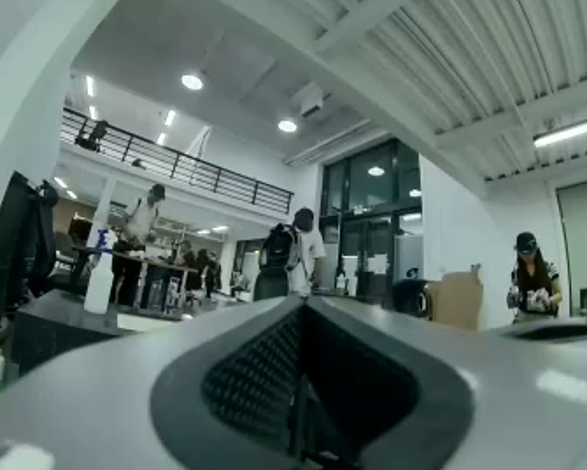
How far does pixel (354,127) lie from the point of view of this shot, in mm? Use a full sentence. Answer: Looking through the camera, pixel (354,127) is about 5704 mm away.
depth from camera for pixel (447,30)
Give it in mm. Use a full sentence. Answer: Pixel (447,30) appears at a camera distance of 1304 mm.
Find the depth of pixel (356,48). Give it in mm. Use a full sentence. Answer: The distance from the camera to pixel (356,48) is 1630 mm.
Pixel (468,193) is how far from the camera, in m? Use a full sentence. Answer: The estimated depth of pixel (468,193) from the camera is 3.935 m.
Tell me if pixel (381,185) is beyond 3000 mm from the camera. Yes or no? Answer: Yes
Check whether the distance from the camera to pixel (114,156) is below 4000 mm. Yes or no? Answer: No
